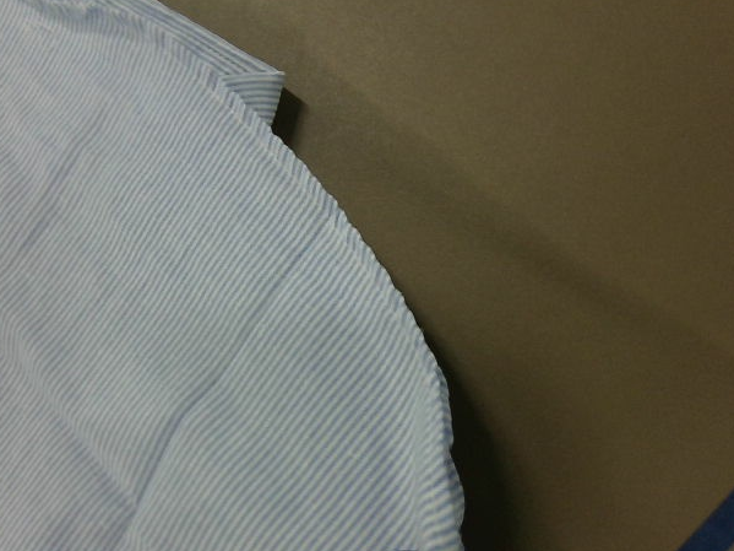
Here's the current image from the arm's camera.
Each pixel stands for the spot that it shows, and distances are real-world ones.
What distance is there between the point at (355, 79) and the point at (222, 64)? 2.4 inches
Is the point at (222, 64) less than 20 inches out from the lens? Yep
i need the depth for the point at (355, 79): 8.3 inches
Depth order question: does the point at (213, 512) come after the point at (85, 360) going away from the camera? Nope
